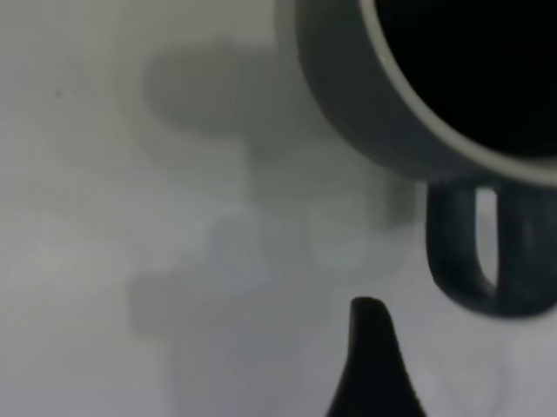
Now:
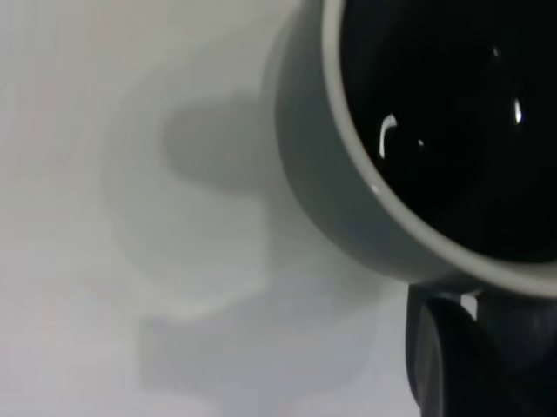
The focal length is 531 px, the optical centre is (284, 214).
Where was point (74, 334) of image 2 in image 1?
[229, 161]
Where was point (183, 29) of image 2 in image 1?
out of view
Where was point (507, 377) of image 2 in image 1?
on the gripper
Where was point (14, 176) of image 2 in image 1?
out of view
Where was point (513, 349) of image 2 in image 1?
on the gripper
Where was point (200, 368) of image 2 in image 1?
[345, 210]
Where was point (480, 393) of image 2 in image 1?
on the gripper
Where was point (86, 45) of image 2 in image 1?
out of view
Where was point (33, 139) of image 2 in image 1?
out of view
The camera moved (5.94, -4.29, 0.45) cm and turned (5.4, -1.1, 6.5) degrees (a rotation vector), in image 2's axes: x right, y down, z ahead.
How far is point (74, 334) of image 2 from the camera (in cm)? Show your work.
Same point in image 1: (229, 161)
Lens distortion: small
Without the rotation = (229, 161) rotated by (-5.4, 1.1, -6.5) degrees = (237, 217)
Shift in x = 237 - 74 = 163 px
Pixels from centre = 237 - 284 = -47 px
Depth = (focal length * move right - pixels from centre * move ahead) / shift = (531 * 5.94 - (-47) * 0.45) / 163 = (3154.14 - (-21.15)) / 163 = 3175.29 / 163 = 19.5 cm
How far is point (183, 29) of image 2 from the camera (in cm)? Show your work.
Same point in image 1: out of view, so can't triangulate
Estimated depth ≈ 19.0 cm
